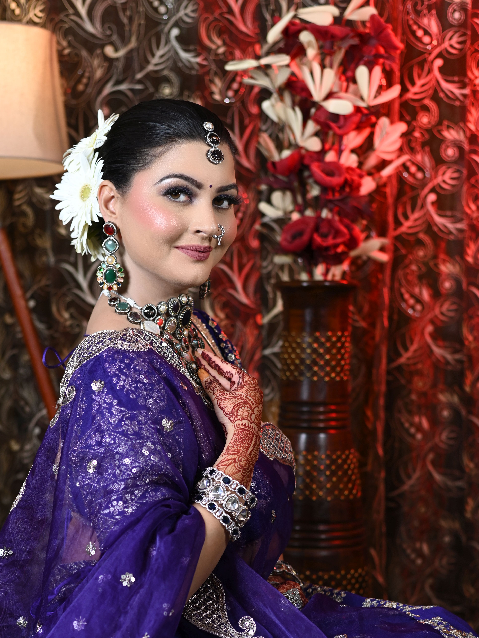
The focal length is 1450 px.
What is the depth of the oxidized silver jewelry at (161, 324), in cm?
181.0
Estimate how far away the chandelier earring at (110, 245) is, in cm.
178.0
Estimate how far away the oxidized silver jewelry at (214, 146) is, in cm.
177.5
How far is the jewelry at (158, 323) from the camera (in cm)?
181.0
